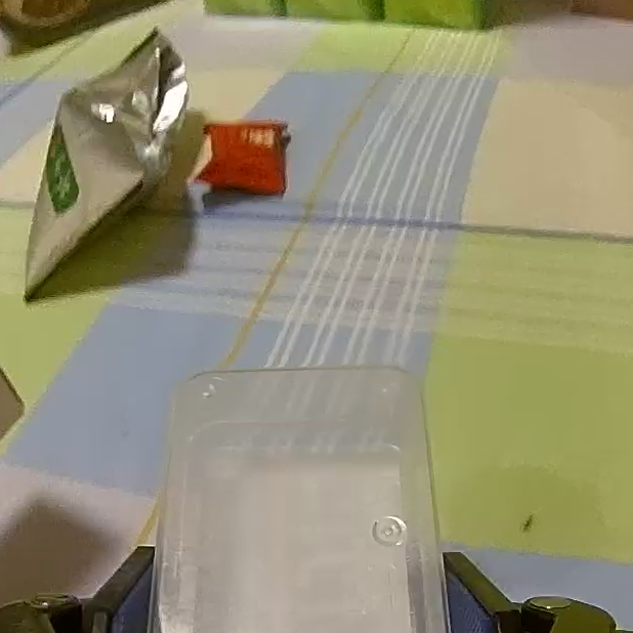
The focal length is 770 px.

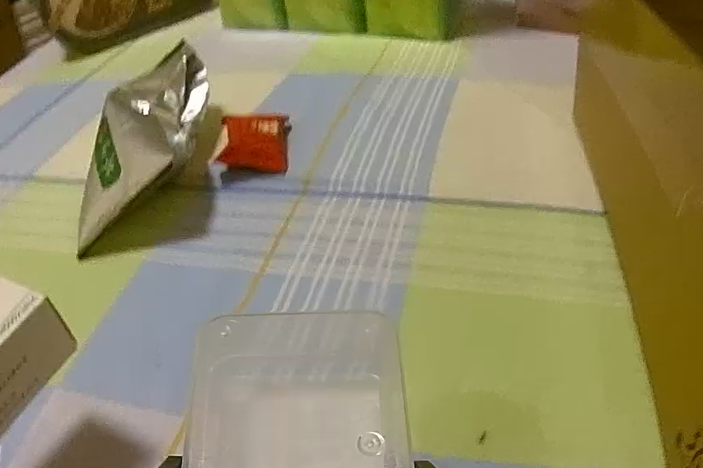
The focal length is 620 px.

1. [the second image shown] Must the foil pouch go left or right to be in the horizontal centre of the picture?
right
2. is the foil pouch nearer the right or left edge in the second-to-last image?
left
